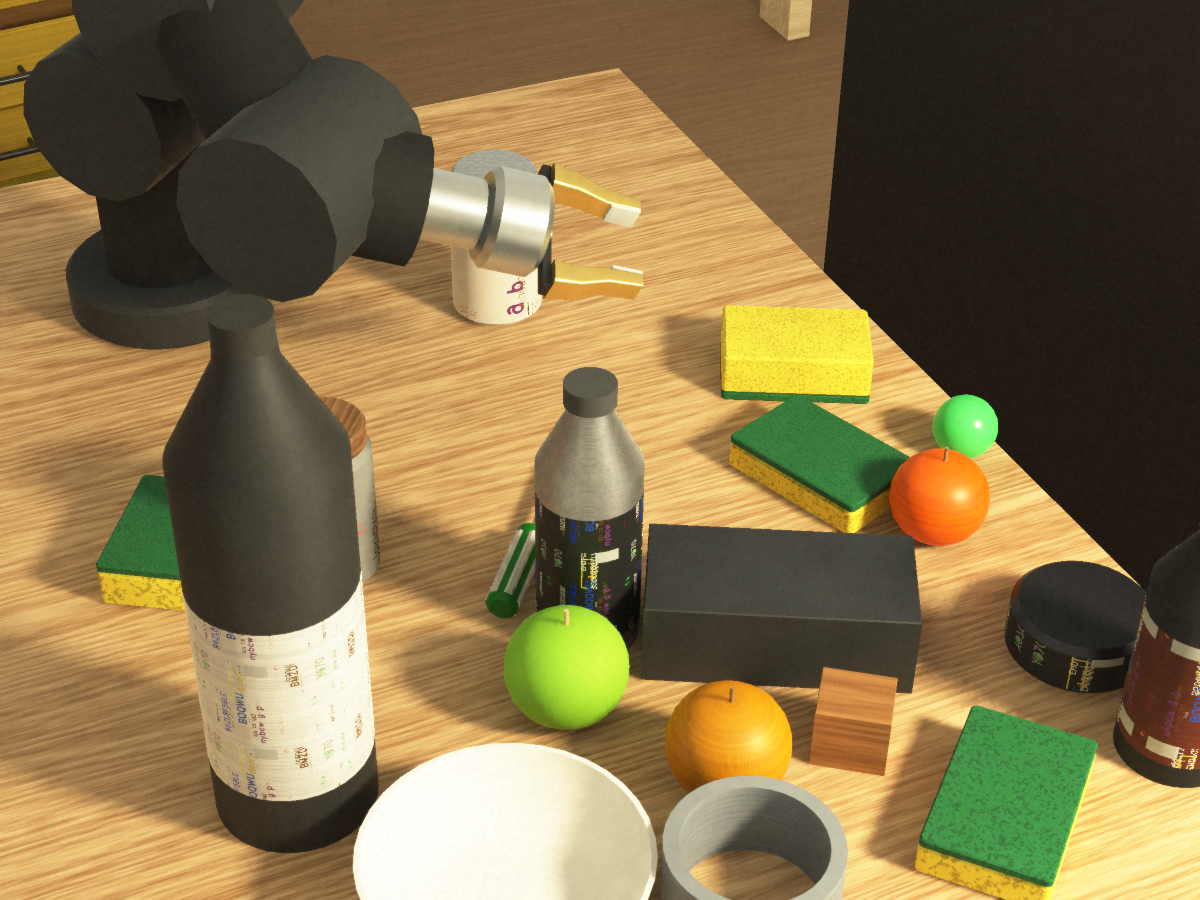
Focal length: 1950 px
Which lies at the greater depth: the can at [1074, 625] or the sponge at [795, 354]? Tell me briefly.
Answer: The more distant is the sponge.
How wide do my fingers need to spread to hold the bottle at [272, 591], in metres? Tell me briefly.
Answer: Roughly 0.09 metres.
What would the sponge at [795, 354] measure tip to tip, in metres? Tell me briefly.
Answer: close to 0.10 metres
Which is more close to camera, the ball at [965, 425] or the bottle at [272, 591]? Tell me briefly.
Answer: The nearer one is the bottle.
